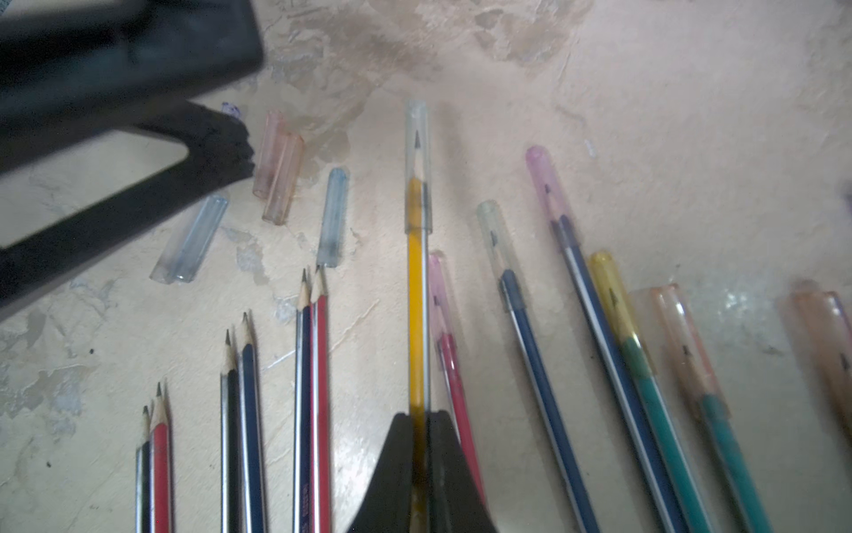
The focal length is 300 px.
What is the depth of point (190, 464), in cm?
14.4
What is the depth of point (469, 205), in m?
0.146
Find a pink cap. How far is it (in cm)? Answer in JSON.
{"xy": [546, 180], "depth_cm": 13.8}
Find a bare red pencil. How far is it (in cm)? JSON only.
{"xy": [321, 500], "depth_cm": 12.6}
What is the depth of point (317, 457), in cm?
12.9
